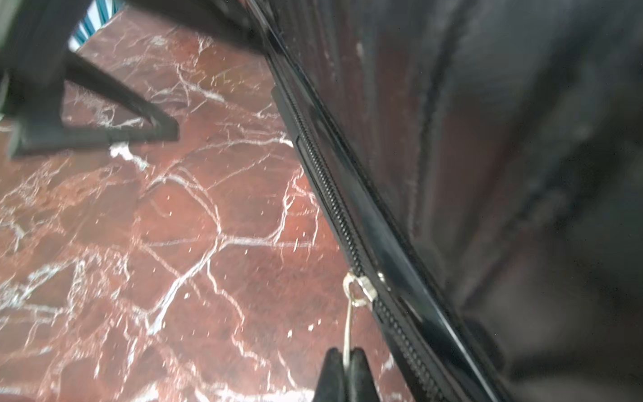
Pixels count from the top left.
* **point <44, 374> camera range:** 0.248 m
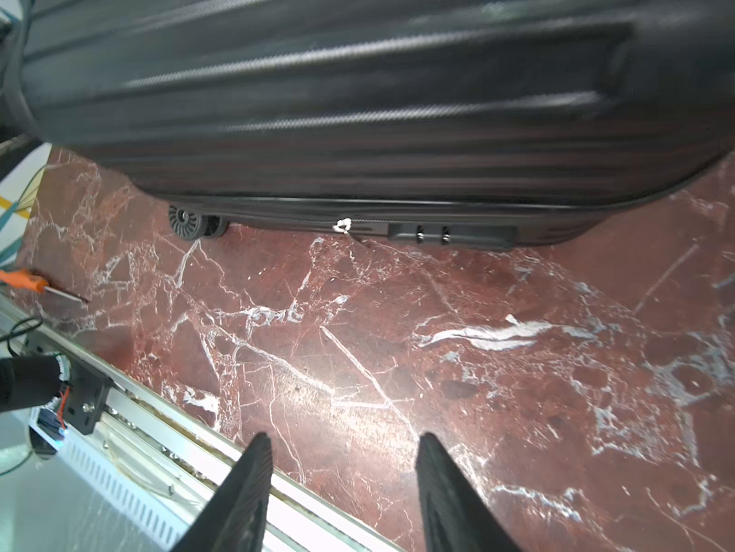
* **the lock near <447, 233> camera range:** 0.202 m
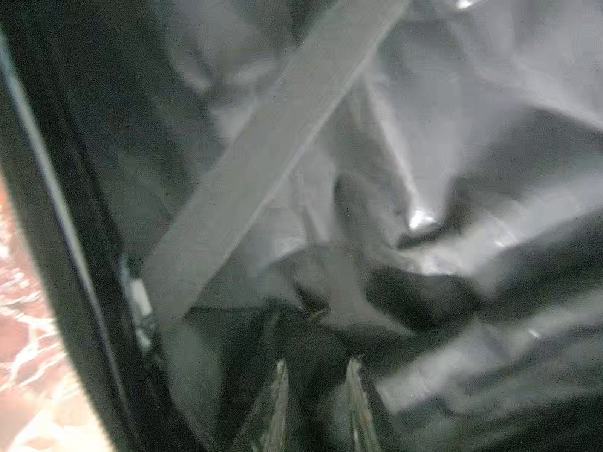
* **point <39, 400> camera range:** 0.199 m
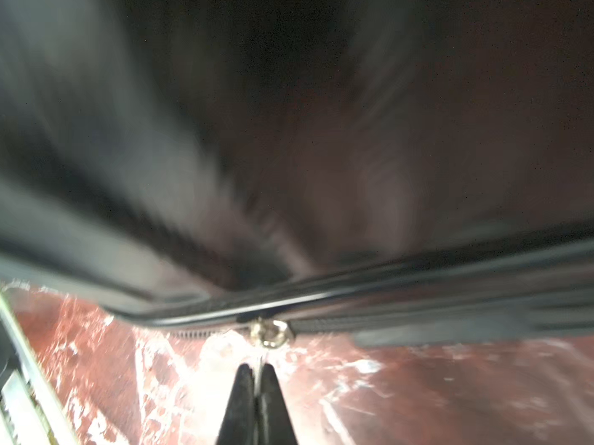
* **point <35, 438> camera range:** 0.218 m
